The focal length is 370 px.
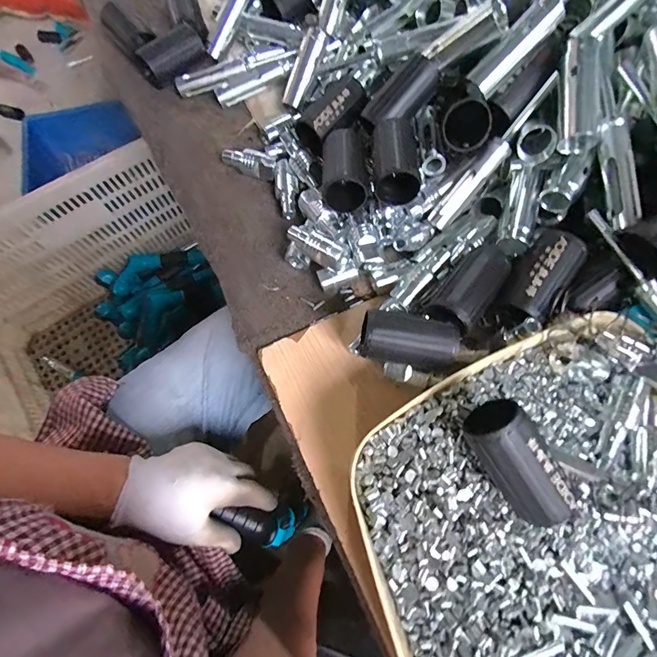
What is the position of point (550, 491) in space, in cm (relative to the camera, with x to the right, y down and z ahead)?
(11.3, 8.3, 18.7)

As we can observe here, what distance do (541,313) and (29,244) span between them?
2.834ft

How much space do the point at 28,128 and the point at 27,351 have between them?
53.3cm

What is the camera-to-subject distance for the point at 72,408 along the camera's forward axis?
1.242 ft

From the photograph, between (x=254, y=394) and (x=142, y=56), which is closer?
(x=142, y=56)

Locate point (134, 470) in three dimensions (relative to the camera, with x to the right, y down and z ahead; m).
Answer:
(-0.178, 0.131, 0.341)

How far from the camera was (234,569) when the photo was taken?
16.24 inches

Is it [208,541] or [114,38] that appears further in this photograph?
[114,38]

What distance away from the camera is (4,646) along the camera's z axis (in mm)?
170

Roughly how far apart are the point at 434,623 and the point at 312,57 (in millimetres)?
444

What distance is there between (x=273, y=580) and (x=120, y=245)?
0.763 meters

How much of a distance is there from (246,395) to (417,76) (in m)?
0.370

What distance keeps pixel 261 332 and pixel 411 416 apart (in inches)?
5.29

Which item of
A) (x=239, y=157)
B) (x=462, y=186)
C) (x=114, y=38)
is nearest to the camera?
(x=462, y=186)

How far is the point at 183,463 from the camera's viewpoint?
1.164 feet

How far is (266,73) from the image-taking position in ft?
1.206

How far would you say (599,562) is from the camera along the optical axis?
221 mm

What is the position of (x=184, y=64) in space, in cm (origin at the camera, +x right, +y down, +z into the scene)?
(-14.5, -26.6, 37.4)

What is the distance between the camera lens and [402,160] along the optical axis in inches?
10.24

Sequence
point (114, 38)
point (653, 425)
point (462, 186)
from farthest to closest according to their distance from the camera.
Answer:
1. point (114, 38)
2. point (462, 186)
3. point (653, 425)

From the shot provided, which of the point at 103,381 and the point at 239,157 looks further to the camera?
the point at 103,381

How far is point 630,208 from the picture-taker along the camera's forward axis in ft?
0.786

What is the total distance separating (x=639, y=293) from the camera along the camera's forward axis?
0.788ft
